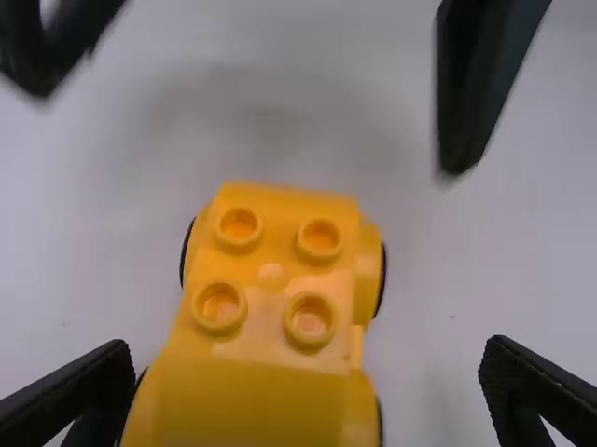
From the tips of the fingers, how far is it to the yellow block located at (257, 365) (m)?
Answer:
~0.033 m.
